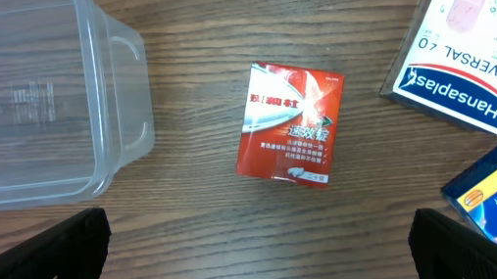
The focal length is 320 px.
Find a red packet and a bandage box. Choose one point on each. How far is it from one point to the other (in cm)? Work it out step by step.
Red packet: at (293, 95), depth ~ 23.7 cm
Bandage box: at (487, 10), depth ~ 21.8 cm
Gap in the image plane ~ 14.4 cm
Depth gap = 23.7 - 21.8 = 1.9 cm
Total distance = sqrt(gap in the image plane**2 + depth gap**2) = sqrt(14.4**2 + 1.9**2) = 14.5 cm
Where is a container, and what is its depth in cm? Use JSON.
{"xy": [49, 116], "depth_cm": 29.0}
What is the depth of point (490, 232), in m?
0.231
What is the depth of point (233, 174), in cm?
27.6
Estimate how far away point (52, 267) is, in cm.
7.2
